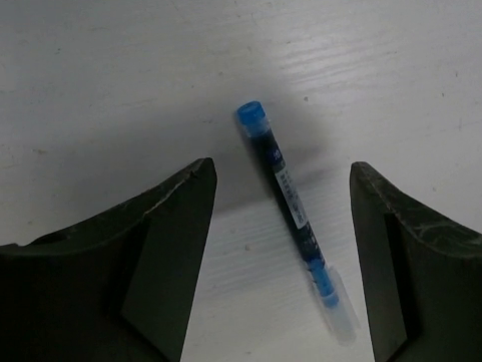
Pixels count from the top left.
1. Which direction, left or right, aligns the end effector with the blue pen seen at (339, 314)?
right
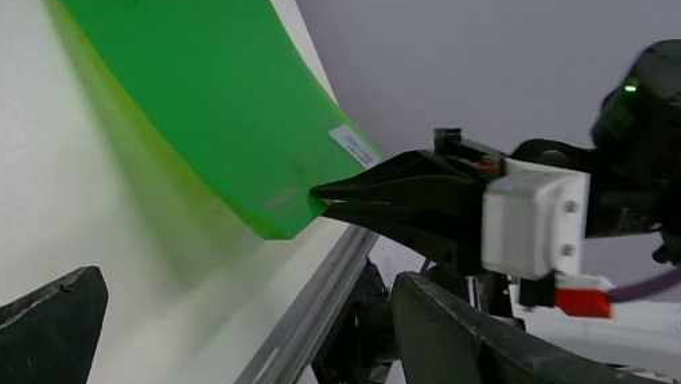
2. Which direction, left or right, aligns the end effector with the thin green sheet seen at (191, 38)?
left
